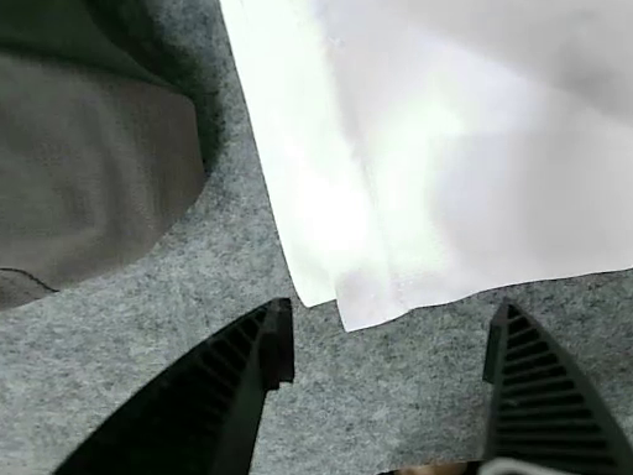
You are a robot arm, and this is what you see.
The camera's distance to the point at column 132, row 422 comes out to 0.091 metres.
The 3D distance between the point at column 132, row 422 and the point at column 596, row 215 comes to 0.140 metres.
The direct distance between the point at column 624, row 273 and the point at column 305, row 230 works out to 0.108 metres.
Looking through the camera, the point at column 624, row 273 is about 0.188 metres away.
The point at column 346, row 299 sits 0.180 metres from the camera.
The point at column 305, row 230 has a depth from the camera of 0.169 metres.
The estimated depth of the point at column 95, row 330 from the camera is 0.192 metres.
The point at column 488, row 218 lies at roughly 0.165 metres from the camera.
